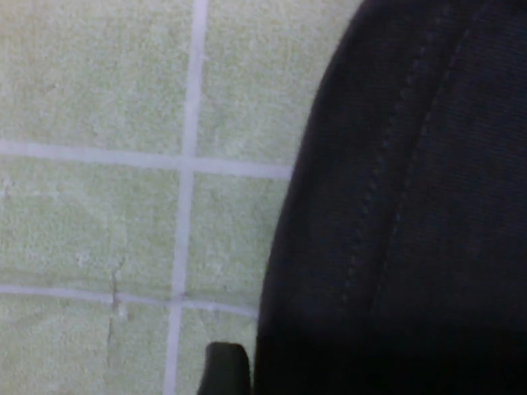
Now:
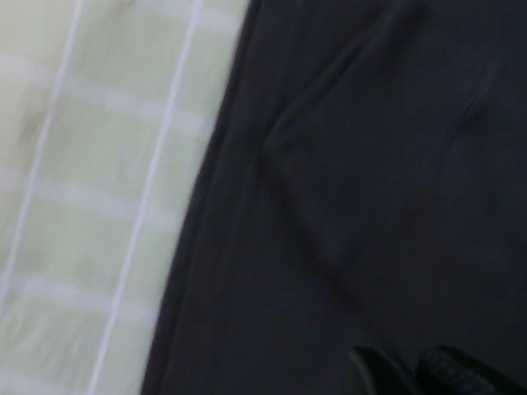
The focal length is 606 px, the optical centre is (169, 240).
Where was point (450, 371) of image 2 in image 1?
on the gripper
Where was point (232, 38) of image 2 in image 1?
out of view
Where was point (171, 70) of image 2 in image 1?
out of view
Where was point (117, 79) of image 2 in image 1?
out of view
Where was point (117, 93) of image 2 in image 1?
out of view
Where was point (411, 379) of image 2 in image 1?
on the gripper
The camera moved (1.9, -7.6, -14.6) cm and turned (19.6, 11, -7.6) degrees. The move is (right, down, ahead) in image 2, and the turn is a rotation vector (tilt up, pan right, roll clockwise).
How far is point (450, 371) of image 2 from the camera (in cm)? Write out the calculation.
Same point in image 1: it moves with the camera, so can't triangulate
Estimated depth ≈ 10.5 cm
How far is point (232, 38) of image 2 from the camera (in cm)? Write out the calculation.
Same point in image 1: out of view, so can't triangulate
Estimated depth ≈ 24.8 cm
